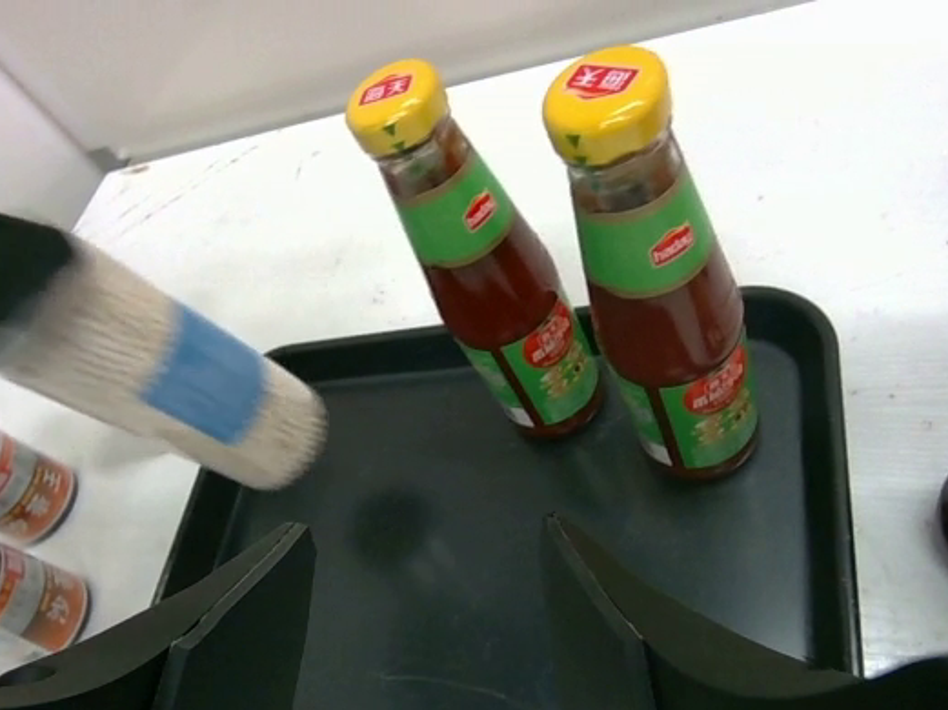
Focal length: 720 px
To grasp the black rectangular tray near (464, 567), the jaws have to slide right.
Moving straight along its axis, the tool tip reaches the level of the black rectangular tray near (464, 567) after 3.9 inches.
